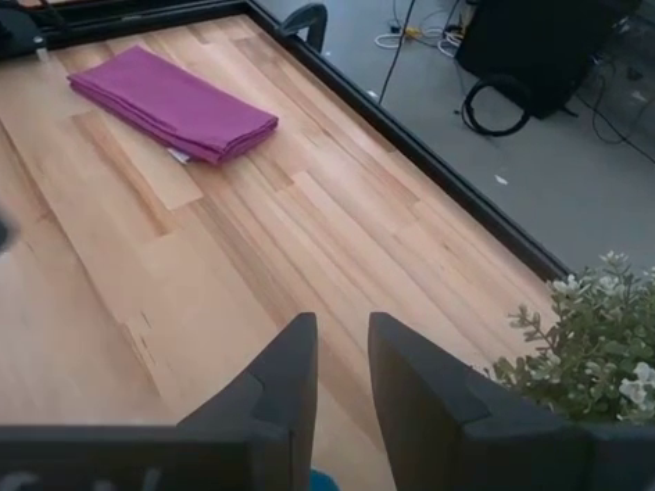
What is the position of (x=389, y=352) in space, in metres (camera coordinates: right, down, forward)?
(0.012, 0.022, 0.091)

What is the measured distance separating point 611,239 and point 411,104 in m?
1.051

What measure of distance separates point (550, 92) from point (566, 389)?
234.5 cm

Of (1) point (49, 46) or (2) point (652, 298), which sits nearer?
(2) point (652, 298)

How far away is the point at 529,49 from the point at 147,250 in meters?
2.299

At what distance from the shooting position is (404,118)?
2.103 metres

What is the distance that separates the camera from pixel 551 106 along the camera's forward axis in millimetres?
2291

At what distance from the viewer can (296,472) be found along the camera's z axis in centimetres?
7.2

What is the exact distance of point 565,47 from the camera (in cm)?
209.6

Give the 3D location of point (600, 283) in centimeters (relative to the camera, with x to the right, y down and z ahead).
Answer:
(16.4, 2.3, 27.7)

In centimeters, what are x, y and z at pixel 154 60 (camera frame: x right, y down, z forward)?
(-22.3, -23.9, 56.7)

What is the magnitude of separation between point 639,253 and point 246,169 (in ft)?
6.454

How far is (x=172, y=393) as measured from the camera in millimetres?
340

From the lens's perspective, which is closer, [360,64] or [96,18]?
[96,18]

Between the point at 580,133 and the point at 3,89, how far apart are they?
251.8 centimetres

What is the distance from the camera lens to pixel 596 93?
2.552m

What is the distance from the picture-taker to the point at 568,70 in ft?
7.025

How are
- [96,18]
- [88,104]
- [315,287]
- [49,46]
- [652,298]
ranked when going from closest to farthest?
[652,298]
[315,287]
[88,104]
[49,46]
[96,18]

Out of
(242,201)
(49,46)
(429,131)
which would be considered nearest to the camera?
(242,201)

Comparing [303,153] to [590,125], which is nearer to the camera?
[303,153]

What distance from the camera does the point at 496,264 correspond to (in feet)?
1.639

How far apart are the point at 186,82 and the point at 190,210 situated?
0.658 feet

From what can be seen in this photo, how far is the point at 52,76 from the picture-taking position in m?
0.522
